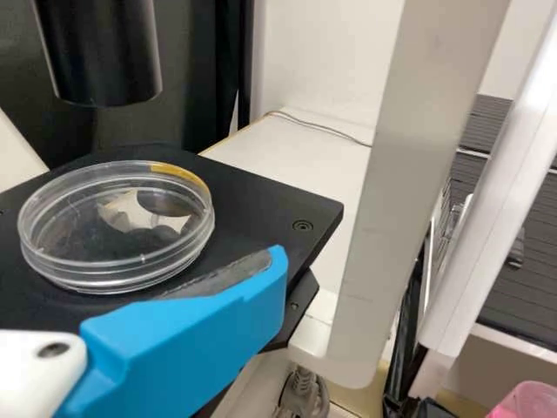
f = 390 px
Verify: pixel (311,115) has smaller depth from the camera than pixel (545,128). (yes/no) no
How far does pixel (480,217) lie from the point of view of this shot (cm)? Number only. 19.0
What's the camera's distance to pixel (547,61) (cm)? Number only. 16.3
